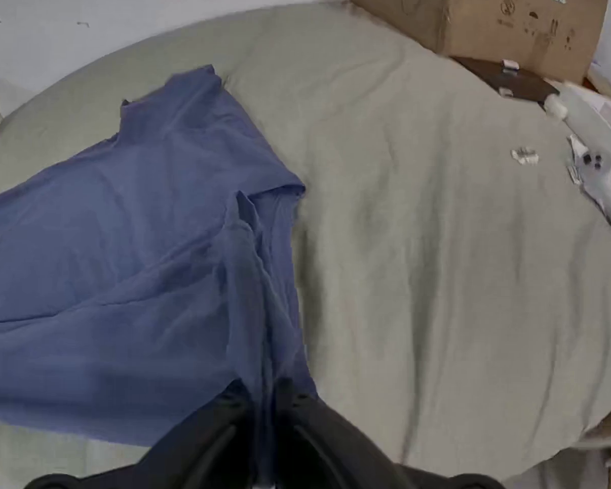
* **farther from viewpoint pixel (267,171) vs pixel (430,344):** pixel (267,171)
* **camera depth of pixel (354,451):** 6.0 centimeters
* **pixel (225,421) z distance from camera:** 7.0 centimeters
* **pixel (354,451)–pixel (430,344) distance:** 13.6 centimeters
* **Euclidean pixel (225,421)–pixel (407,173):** 25.6 centimeters
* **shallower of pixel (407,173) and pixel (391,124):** pixel (407,173)
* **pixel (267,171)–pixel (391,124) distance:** 16.3 centimeters
